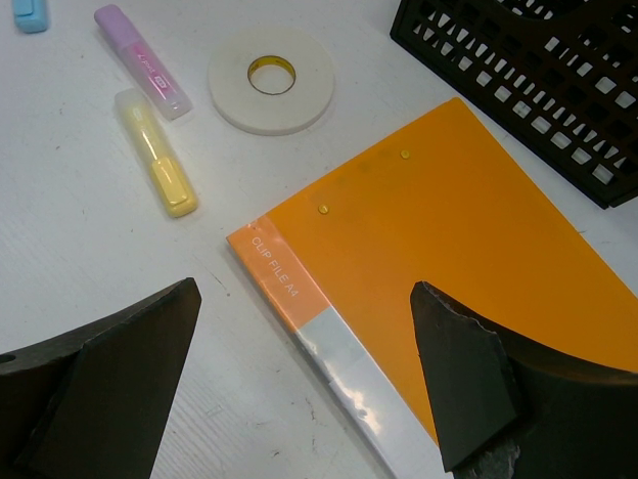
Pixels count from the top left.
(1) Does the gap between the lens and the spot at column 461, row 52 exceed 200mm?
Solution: Yes.
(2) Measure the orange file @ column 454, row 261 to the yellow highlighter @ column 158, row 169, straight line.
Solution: Somewhere around 240mm.
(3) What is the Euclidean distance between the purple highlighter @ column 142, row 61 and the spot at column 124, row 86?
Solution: Roughly 27mm.
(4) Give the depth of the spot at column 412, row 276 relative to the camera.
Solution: Estimated at 305mm.
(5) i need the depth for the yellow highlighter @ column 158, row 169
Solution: Somewhere near 308mm.
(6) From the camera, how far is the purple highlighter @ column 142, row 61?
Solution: Around 335mm.
